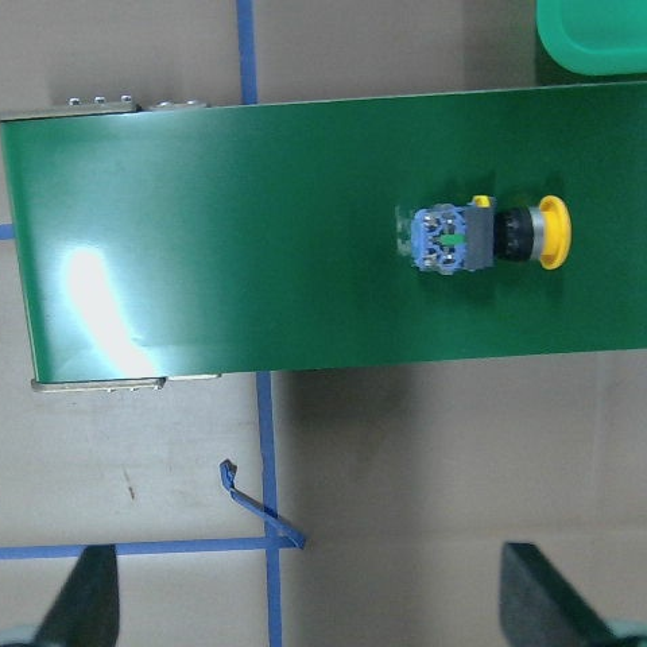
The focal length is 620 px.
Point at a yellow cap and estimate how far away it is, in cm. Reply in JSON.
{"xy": [558, 223], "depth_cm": 31.8}
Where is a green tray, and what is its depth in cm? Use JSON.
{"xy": [593, 37], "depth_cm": 39.7}
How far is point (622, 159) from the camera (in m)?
0.343
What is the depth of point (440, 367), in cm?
44.1
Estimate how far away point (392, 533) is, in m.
0.466
